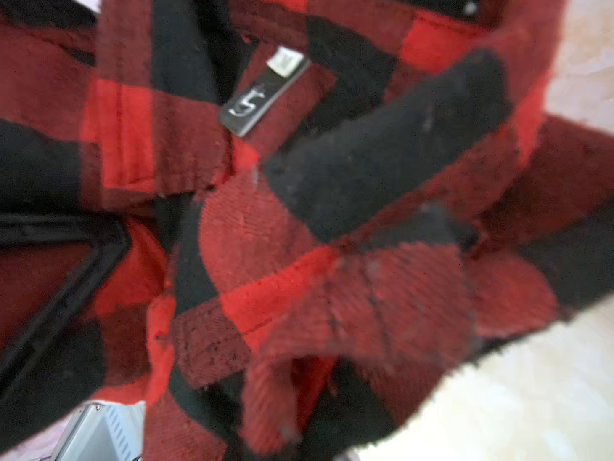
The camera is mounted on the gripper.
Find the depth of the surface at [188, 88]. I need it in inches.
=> about 3.3 in
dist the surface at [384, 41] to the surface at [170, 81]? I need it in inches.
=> about 2.5 in
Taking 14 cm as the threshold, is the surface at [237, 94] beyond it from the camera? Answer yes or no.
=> no
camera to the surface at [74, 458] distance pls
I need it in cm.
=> about 39.9 cm
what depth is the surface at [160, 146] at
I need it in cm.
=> about 8.4 cm
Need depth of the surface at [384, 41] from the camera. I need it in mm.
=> about 75 mm
